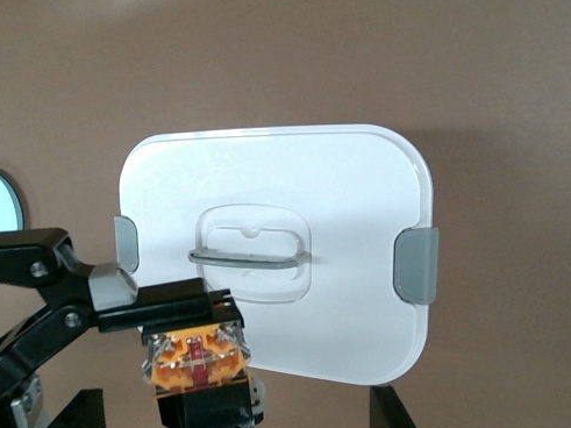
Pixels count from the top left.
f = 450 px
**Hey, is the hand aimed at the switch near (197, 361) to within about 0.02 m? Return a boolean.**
false

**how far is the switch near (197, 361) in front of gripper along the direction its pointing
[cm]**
about 8 cm

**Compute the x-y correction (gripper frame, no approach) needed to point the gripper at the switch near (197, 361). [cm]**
3 cm to the left, 2 cm down

